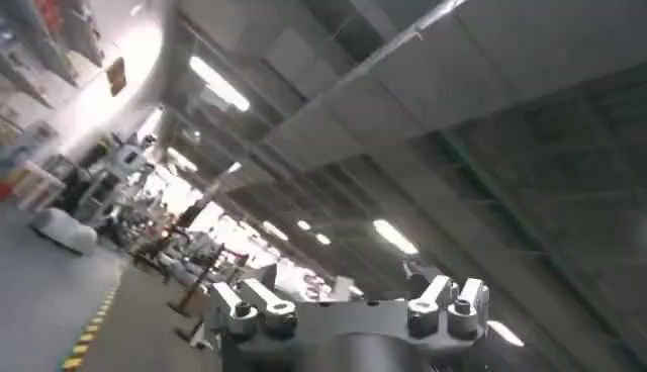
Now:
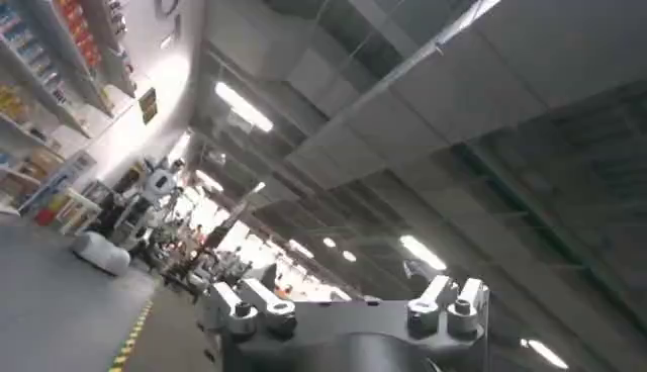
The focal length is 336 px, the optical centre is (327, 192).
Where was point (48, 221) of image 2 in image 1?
[5, 196]
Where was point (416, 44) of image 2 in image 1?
[396, 29]
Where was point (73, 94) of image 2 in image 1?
[31, 58]
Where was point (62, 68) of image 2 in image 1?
[18, 28]
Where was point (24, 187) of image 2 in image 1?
out of view
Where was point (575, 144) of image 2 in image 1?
[543, 136]
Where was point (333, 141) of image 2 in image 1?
[310, 123]
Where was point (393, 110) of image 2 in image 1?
[372, 94]
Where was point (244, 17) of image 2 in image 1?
out of view
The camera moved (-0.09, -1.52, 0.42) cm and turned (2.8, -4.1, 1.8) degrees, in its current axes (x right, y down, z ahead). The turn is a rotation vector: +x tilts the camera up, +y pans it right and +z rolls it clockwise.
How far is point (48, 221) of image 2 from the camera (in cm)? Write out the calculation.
Match in image 1: (5, 196)
Lens distortion: small
Corrected for the turn = (5, 196) rotated by (-2.8, 4.1, -1.8) degrees = (48, 221)
Shift in x = 48 - 48 = 0 px, too small to triangulate
Estimated depth ≈ 509.6 cm
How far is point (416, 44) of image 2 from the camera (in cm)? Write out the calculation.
Match in image 1: (396, 29)
Lens distortion: small
Corrected for the turn = (396, 29) rotated by (-2.8, 4.1, -1.8) degrees = (415, 44)
Shift in x = 415 - 416 = -1 px, too small to triangulate
Estimated depth ≈ 382.9 cm
